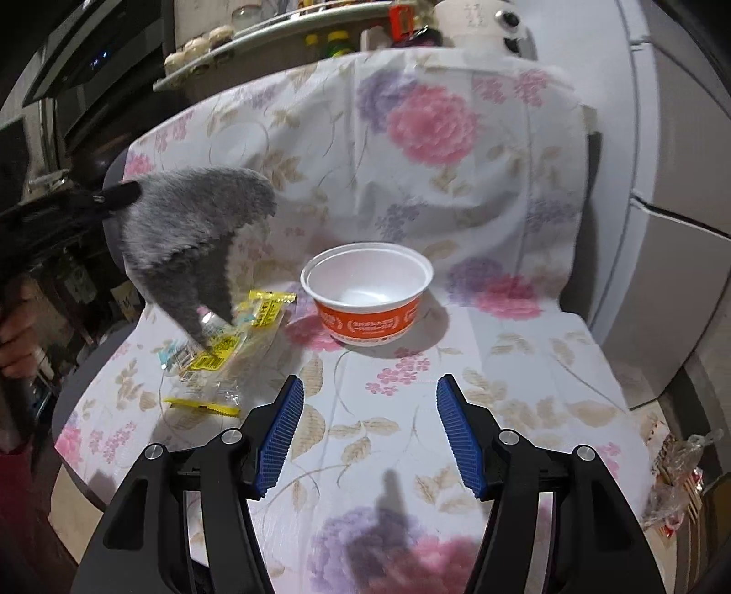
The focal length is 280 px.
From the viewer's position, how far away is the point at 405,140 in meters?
0.29

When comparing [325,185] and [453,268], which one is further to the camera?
[453,268]

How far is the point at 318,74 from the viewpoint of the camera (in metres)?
0.26

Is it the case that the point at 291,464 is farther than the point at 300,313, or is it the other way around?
the point at 300,313

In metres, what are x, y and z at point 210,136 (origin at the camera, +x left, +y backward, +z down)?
(0.220, -0.290, -0.242)

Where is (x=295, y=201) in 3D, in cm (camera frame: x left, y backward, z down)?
(9.2, -32.9, -13.9)

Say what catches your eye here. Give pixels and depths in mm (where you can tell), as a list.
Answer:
- flowered cover (457, 365): 279 mm
- crumpled plastic bag (676, 475)

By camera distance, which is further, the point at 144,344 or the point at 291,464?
the point at 144,344

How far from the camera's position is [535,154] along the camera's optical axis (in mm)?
255

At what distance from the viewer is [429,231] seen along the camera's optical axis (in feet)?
1.10

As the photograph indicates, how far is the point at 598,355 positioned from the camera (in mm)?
238

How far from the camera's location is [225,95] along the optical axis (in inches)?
10.91

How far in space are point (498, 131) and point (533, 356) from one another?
0.860ft

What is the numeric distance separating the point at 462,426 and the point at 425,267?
9.63 inches

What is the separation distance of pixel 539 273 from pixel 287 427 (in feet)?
1.22

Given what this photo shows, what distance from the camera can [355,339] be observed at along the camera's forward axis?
0.29 meters

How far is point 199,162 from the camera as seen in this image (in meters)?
0.30

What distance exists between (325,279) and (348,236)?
0.217 ft
